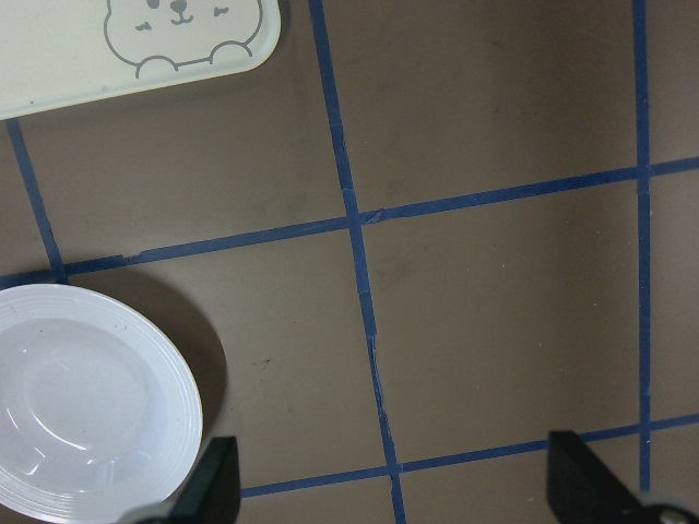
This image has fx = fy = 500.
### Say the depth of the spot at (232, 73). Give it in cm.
37.8 centimetres.

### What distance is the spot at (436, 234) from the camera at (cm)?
41.6 centimetres.

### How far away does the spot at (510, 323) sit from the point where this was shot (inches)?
17.3 inches.

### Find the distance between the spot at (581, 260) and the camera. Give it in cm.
42.6 centimetres.

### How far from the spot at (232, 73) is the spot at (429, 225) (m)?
0.193 metres.

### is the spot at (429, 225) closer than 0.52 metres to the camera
Yes.

